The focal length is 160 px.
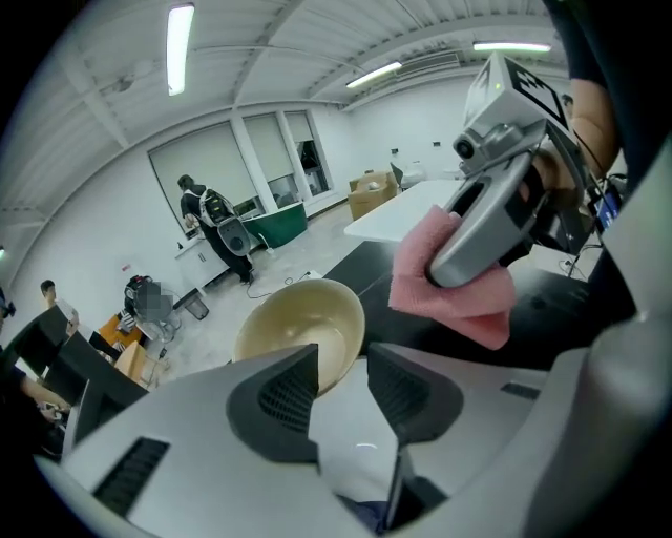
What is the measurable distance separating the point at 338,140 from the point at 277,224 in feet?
10.136

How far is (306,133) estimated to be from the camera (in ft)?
10.358

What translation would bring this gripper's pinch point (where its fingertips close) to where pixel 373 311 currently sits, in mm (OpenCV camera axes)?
(34, -1, 74)

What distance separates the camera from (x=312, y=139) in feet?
10.907

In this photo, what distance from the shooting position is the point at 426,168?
3.453 meters

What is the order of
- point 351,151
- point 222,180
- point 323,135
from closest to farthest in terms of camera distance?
1. point 222,180
2. point 323,135
3. point 351,151

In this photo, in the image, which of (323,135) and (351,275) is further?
(323,135)

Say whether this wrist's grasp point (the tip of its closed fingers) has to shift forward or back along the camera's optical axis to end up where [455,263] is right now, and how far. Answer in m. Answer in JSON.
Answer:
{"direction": "back", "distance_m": 0.024}

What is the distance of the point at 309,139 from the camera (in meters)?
3.262

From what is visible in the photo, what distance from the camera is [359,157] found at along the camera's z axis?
428.6 centimetres

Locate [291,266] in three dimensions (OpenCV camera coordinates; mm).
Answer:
(-619, -22, 2051)

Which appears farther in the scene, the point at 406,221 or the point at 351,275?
the point at 406,221

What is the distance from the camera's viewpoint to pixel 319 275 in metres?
1.659

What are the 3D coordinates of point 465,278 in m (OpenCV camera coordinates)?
(0.083, 0.007, 0.088)

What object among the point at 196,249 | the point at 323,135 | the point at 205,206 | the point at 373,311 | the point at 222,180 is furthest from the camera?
the point at 323,135

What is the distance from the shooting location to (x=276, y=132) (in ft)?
8.885

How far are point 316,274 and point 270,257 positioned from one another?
123.5 centimetres

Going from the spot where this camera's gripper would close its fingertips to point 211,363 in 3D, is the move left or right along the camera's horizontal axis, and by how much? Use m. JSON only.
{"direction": "left", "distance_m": 1.113}

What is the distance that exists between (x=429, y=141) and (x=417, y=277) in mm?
4753

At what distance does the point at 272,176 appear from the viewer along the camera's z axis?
2.991 m

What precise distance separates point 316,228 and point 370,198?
1191mm

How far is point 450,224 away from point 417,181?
4.377 m

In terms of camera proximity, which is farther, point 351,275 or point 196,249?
point 196,249

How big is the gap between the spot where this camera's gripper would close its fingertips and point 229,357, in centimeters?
149.6

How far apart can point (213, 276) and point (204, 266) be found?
0.225 metres

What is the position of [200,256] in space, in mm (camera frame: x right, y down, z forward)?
(-2060, -166, 1931)

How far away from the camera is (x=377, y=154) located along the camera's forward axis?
4033mm
